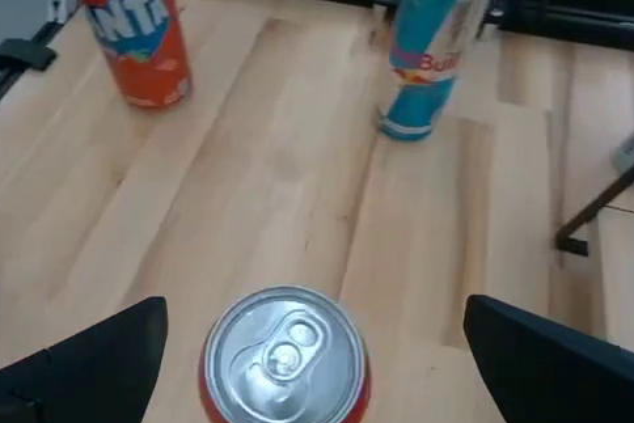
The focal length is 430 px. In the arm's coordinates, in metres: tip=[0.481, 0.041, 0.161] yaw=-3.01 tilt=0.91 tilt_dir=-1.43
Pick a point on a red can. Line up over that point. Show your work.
Red can: pixel (284, 377)
Going straight down, the gripper lands at: (314, 357)
Offset right in the picture ≈ -0.010 m
Offset up in the picture ≈ -0.008 m
Picture right, in the arm's axes = (cos(yaw), sin(yaw)) = (cos(-3.01), sin(-3.01)) = (-0.991, -0.131)
Picture up, in the arm's axes = (-sin(yaw), cos(yaw)) = (0.131, -0.991)
Move = offset right × picture right + offset up × picture up = -0.010 × (-0.991, -0.131) + (-0.008) × (0.131, -0.991) = (0.009, 0.009) m
Target = tip + move = (0.481, 0.041) + (0.009, 0.009) = (0.490, 0.050) m
Length of the move = √(0.009² + 0.009²) = 0.013 m
Already lined up (within 0.02 m)? 0.013 < 0.02, so yes
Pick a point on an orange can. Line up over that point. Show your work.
Orange can: pixel (140, 53)
Going straight down, the gripper lands at: (314, 357)
Offset right in the picture ≈ -0.118 m
Offset up in the picture ≈ 0.241 m
Picture right, in the arm's axes = (cos(yaw), sin(yaw)) = (cos(-3.01), sin(-3.01)) = (-0.991, -0.131)
Picture up, in the arm's axes = (-sin(yaw), cos(yaw)) = (0.131, -0.991)
Move = offset right × picture right + offset up × picture up = -0.118 × (-0.991, -0.131) + 0.241 × (0.131, -0.991) = (0.149, -0.223) m
Target = tip + move = (0.481, 0.041) + (0.149, -0.223) = (0.630, -0.182) m
Length of the move = √(0.149² + (-0.223)²) = 0.268 m
Already lined up (within 0.02 m)? 0.268 ≥ 0.02, so no
